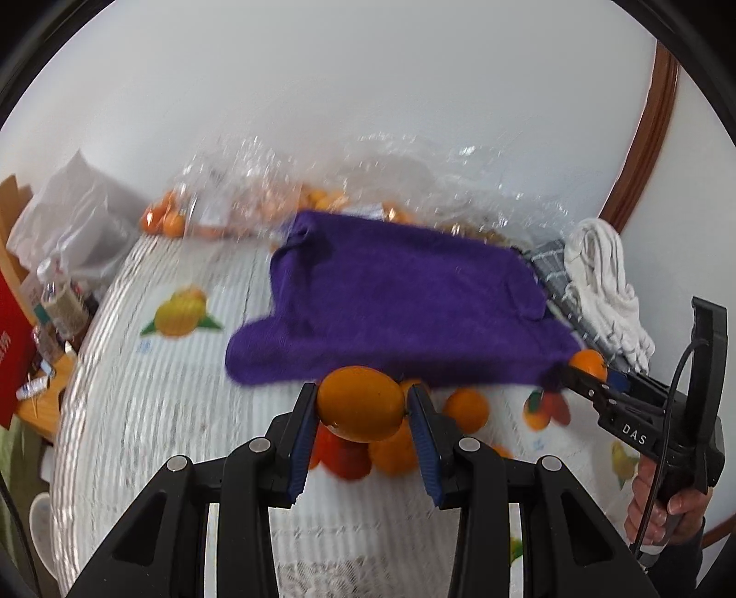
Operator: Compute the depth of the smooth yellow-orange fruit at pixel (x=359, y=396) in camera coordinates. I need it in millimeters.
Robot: Around 103 mm.
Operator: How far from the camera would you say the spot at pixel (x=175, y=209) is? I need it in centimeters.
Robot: Close to 28.5 cm.
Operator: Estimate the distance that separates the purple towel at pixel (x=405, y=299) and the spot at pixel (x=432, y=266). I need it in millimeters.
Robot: Approximately 88 mm.
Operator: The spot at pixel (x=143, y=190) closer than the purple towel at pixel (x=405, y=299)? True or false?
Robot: false
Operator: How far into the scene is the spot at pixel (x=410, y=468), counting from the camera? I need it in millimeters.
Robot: Somewhere near 176 mm.
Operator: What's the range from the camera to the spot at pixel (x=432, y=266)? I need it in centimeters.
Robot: The camera is 36.4 cm from the spot at pixel (x=432, y=266).
